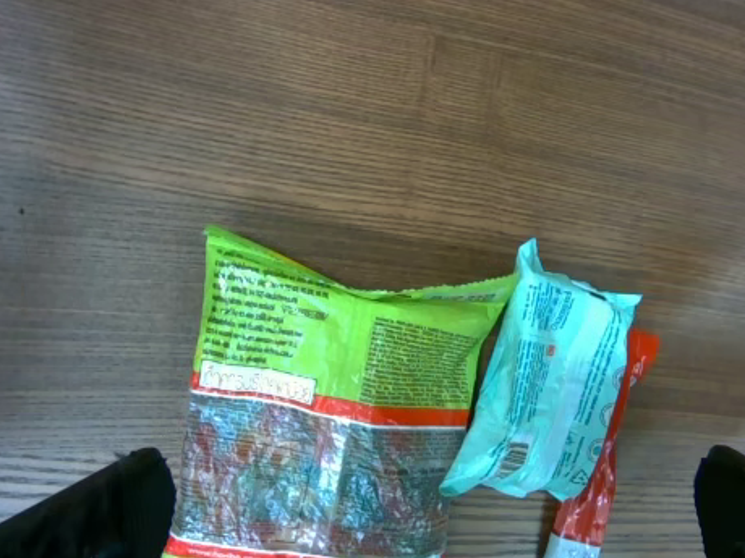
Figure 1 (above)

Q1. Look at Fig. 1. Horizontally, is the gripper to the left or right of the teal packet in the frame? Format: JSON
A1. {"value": "left"}

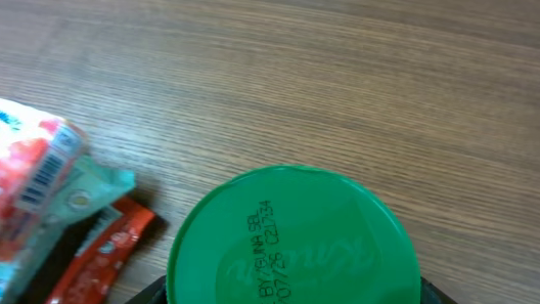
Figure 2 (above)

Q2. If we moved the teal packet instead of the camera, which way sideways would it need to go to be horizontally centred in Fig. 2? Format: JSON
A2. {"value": "right"}

